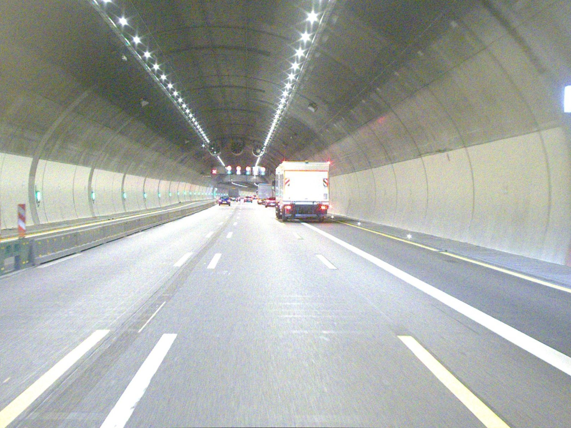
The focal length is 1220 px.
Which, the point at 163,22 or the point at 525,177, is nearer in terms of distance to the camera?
the point at 525,177

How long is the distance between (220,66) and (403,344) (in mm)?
51637

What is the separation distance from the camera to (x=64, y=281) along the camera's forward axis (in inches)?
828

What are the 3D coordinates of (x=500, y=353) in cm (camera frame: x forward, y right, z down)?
(1219, 214, 138)

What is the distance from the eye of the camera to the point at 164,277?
72.7ft

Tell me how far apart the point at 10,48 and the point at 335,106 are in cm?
3215

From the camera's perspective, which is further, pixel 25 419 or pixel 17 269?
pixel 17 269

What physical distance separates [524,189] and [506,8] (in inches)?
325

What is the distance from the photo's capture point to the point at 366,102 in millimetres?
55532

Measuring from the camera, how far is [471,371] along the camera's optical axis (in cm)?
1087

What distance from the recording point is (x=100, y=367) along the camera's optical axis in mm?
10788

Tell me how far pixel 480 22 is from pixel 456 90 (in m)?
8.45

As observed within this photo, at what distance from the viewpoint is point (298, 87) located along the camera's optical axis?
224ft

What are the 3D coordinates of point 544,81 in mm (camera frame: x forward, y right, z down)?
(26597, 5621, -2844)

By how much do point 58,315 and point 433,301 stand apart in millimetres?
5720

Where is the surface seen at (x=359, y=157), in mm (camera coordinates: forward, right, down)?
(77935, 4728, -3565)

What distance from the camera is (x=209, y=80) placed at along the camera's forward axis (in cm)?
7051

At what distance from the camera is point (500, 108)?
3240cm

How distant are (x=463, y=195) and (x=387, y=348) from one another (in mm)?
30418

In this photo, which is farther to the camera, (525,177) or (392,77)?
(392,77)

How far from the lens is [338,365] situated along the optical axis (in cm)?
1114

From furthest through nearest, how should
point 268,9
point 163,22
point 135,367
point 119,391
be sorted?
point 163,22 → point 268,9 → point 135,367 → point 119,391

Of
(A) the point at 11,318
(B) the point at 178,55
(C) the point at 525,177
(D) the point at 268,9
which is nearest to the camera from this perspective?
(A) the point at 11,318
